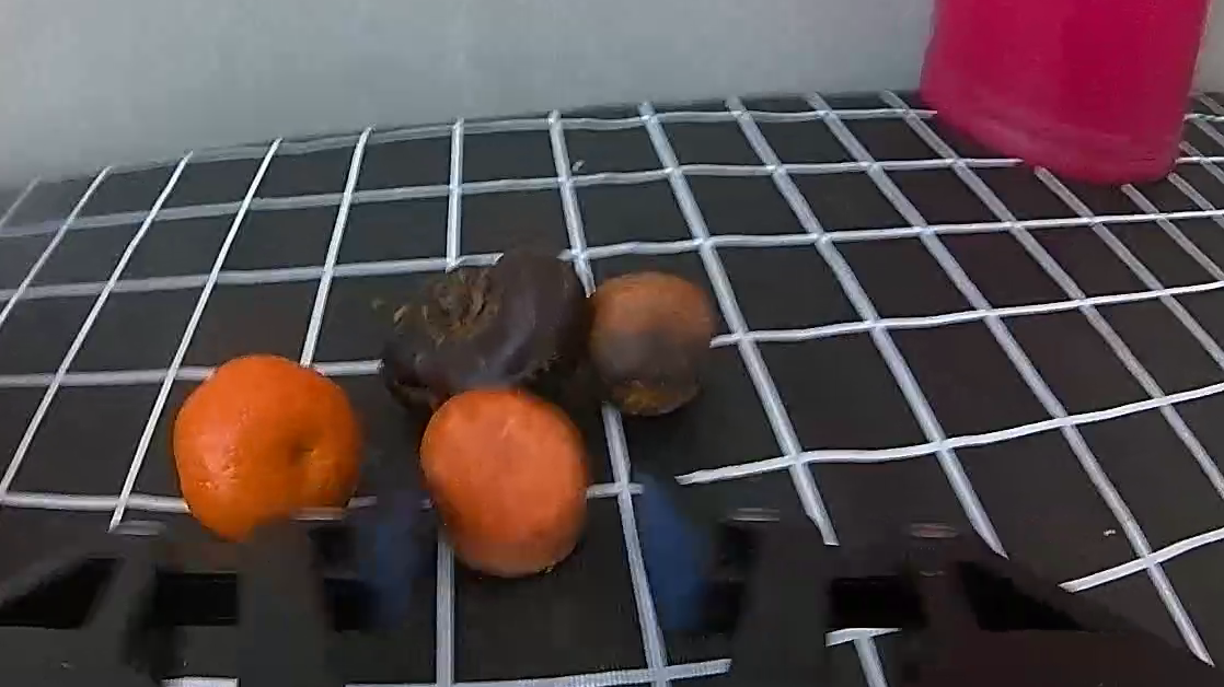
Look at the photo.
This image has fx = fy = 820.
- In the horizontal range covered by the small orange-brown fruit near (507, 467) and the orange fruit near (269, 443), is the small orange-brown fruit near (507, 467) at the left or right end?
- right
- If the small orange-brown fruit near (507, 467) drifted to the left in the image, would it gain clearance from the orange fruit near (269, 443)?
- no
